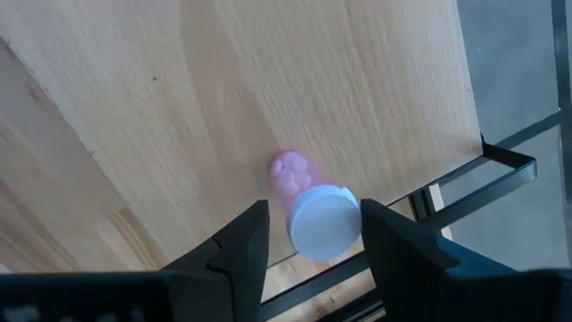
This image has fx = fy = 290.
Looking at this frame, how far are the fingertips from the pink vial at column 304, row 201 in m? 0.016 m
